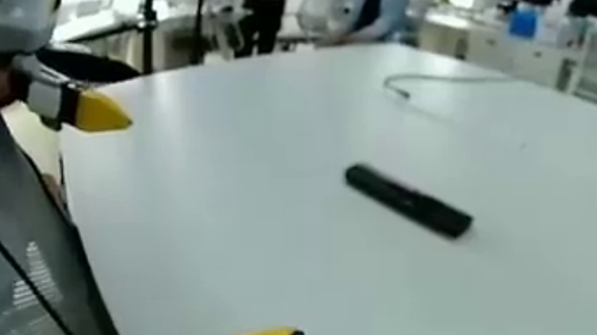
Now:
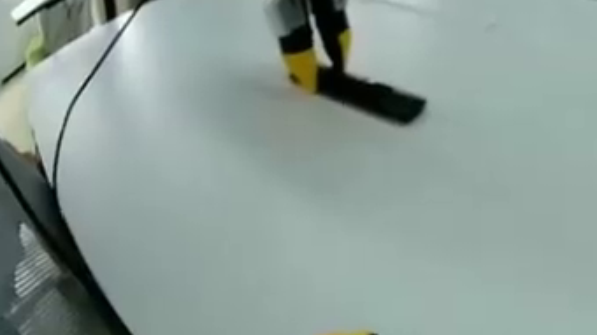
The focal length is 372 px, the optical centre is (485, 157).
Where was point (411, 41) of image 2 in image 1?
[446, 156]
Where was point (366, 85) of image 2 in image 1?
[407, 193]
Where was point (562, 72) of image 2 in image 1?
[588, 194]
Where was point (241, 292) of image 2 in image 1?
out of view
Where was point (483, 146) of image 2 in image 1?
[515, 270]
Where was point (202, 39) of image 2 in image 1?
[241, 121]
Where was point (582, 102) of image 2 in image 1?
out of view
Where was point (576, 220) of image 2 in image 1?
out of view
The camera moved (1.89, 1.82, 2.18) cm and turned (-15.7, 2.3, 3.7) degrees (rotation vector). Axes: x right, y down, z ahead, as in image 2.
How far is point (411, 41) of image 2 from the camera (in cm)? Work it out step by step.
In image 1: (446, 156)
Lens distortion: too large to triangulate
Depth by eye ≈ 46.5 cm
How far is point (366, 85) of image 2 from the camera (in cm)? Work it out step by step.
In image 1: (407, 193)
Lens distortion: too large to triangulate
Depth by eye ≈ 33.5 cm
